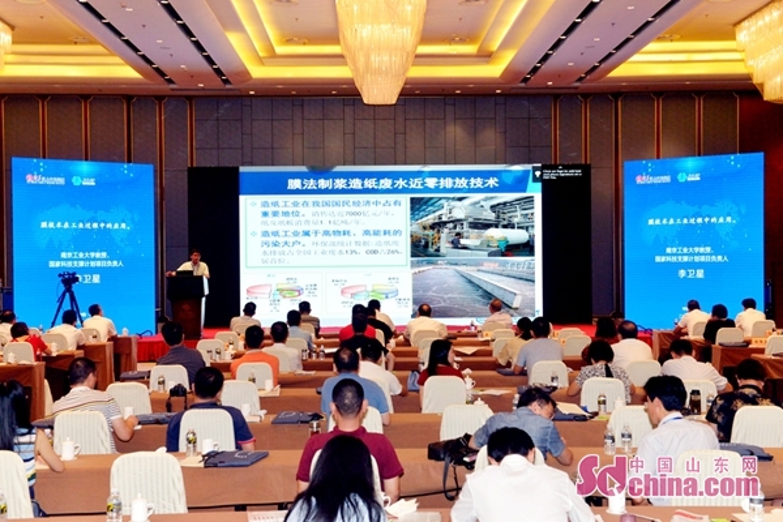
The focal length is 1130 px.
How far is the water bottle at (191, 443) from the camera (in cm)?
706.0
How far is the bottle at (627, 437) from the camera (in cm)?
660.0
